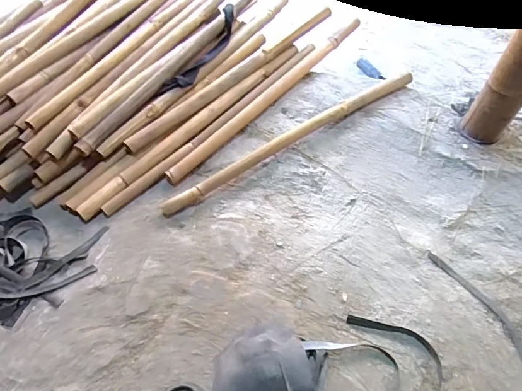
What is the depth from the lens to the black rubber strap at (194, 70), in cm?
93.6
